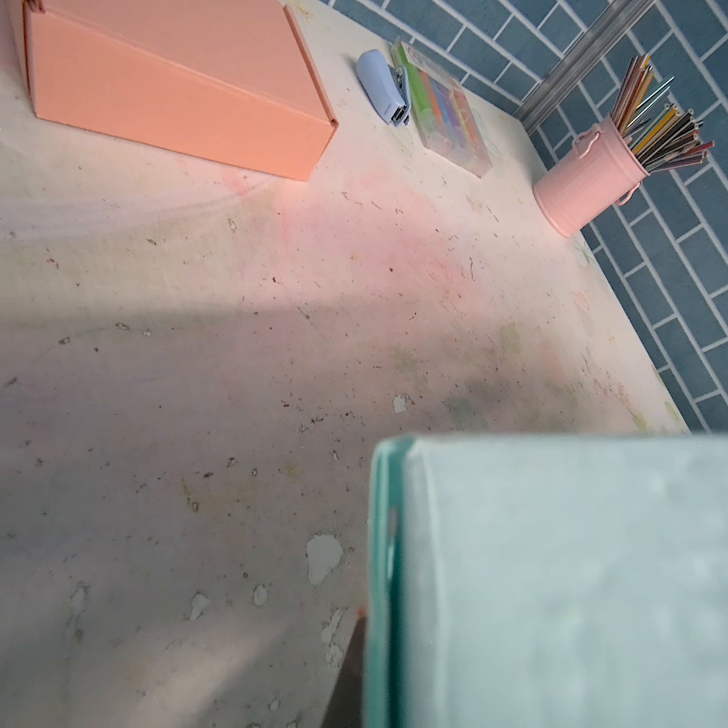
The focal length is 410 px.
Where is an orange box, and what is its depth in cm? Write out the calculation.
Location: (194, 77)
Endpoints: (28, 90), (324, 90)
Size in pixels = 324 - 28 = 296 px
Real size ≈ 15.6 cm
Depth = focal length * real size / size in pixels = 410 * 15.6 / 296 = 21.6 cm
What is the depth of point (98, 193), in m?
0.193
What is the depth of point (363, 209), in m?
0.319
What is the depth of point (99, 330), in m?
0.170
